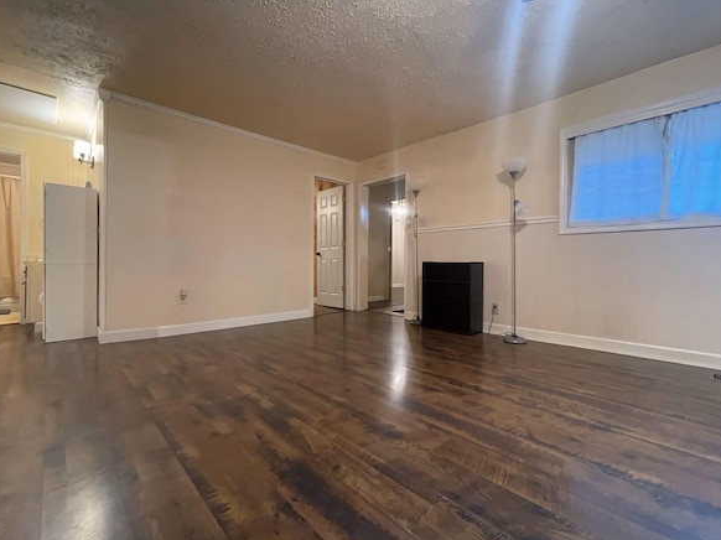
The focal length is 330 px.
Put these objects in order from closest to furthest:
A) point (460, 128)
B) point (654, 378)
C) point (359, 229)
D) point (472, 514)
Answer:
point (472, 514) < point (654, 378) < point (460, 128) < point (359, 229)

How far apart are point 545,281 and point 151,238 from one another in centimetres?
420

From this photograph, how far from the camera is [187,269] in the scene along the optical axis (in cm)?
385

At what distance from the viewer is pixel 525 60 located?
273 cm

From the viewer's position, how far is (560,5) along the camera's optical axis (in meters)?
2.12

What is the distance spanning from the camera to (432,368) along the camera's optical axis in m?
2.58

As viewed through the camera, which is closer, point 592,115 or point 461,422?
point 461,422

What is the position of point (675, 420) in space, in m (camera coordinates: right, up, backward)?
(1.63, -0.78, -1.73)

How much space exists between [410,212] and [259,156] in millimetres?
2211

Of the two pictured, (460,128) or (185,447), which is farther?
(460,128)

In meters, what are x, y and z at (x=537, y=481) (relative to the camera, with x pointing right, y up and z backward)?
(0.65, -0.78, -1.25)

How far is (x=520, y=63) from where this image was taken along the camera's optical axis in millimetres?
2784

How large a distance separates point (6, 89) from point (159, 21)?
2413mm

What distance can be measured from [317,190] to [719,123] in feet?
18.0

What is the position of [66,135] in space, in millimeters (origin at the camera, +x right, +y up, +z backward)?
(-4149, 1899, -4717)

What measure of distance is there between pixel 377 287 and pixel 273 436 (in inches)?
216

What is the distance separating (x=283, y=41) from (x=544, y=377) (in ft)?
10.2

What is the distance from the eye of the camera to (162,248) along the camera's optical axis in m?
3.67

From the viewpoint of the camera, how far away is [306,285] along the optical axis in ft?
16.4

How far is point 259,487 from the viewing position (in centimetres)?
122

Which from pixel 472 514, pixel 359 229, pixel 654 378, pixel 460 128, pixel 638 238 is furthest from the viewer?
pixel 359 229

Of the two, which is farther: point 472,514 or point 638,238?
point 638,238

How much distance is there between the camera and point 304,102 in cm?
346
